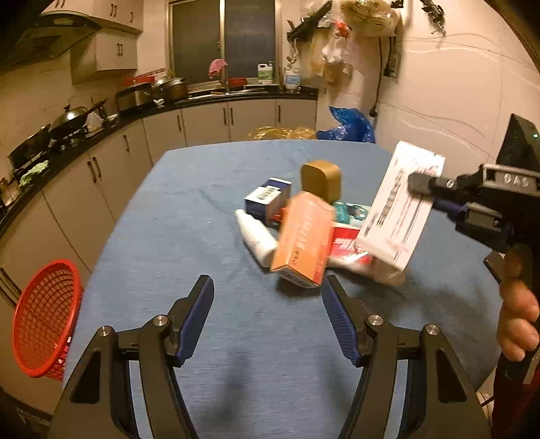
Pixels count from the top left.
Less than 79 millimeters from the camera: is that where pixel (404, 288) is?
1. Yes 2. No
2
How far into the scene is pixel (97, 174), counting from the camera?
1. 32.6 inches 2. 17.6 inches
1
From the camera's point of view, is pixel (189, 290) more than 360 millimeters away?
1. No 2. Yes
1
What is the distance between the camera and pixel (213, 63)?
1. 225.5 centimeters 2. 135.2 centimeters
2
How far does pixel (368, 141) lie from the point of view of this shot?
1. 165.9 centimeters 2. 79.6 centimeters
2
